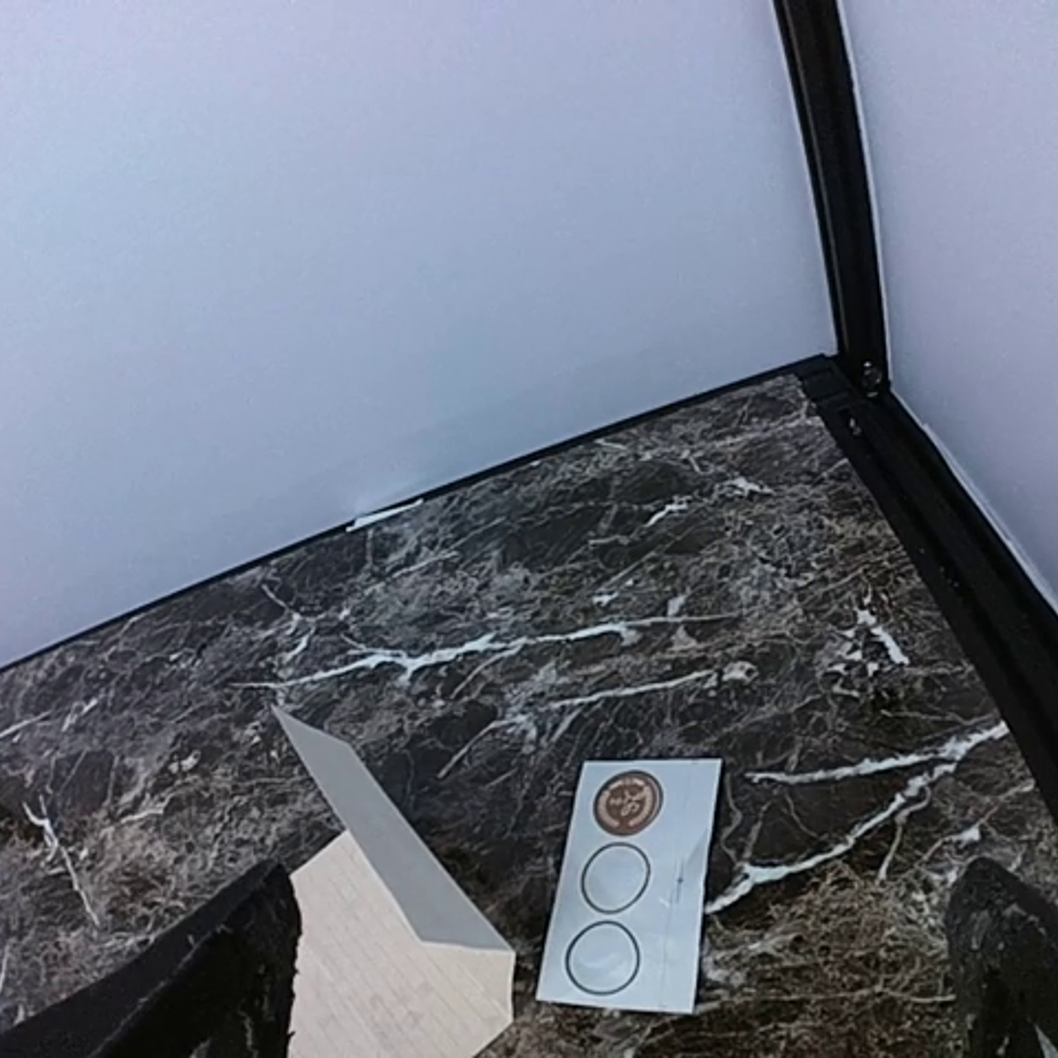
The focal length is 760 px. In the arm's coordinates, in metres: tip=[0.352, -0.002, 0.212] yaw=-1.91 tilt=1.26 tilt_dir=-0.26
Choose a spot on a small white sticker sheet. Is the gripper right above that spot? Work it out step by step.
Small white sticker sheet: at (624, 926)
Going straight down, the gripper lands at: (770, 1053)
Error right in the picture ≈ -0.055 m
Error up in the picture ≈ 0.058 m
Picture right, in the arm's axes = (cos(yaw), sin(yaw)) = (cos(-1.91), sin(-1.91)) = (-0.333, -0.943)
Picture up, in the arm's axes = (-sin(yaw), cos(yaw)) = (0.943, -0.333)
Move = error right · picture right + error up · picture up = -0.055 · (-0.333, -0.943) + 0.058 · (0.943, -0.333) = (0.073, 0.033) m
Goal = tip + move = (0.352, -0.002) + (0.073, 0.033) = (0.425, 0.031) m
Length of the move = √(0.073² + 0.033²) = 0.080 m
Lined up (within 0.02 m)? 0.080 ≥ 0.02, so no
